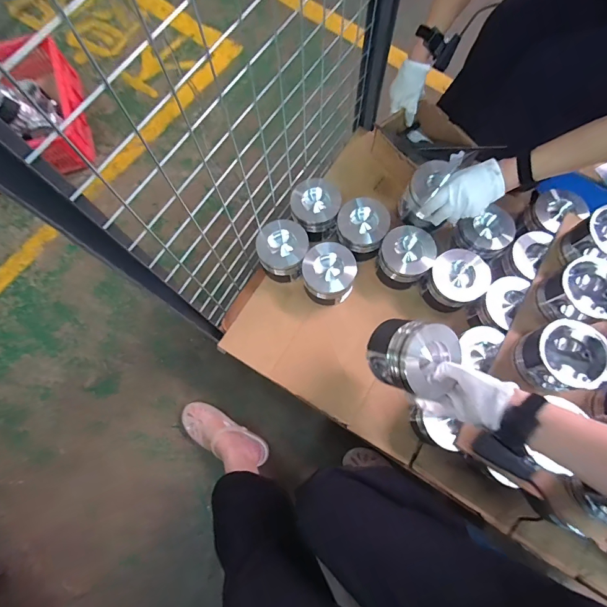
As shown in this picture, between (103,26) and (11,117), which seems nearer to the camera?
(11,117)

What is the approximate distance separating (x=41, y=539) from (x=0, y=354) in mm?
514

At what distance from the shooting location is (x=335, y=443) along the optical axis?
92.9cm

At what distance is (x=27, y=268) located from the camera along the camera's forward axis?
1.123 metres

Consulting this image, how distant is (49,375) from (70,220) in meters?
0.888

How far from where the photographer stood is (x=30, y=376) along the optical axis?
40.02 inches

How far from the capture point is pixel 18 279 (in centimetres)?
110.6

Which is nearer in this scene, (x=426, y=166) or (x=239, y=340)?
(x=426, y=166)

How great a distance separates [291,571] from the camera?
1.521 feet

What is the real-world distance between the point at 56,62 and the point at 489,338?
1440 mm

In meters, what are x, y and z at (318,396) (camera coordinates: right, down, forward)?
(0.032, 0.196, 0.776)

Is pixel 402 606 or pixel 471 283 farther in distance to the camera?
pixel 471 283

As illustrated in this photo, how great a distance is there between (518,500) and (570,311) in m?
0.353

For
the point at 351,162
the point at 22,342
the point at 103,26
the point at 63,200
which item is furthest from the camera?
the point at 103,26

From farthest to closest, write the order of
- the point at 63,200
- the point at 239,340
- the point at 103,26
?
1. the point at 103,26
2. the point at 239,340
3. the point at 63,200

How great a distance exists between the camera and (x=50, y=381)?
1009 mm

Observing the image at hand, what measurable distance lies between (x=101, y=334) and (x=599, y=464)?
1.119 meters

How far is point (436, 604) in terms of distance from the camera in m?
0.409

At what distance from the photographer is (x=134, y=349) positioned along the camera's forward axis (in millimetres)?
1053

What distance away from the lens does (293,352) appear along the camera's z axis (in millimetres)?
816

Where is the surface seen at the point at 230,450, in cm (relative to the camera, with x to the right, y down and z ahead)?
(-16.8, 33.7, 83.9)

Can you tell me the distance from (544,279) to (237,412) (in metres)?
0.788

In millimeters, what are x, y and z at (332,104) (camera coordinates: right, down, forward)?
(61, -414, 765)
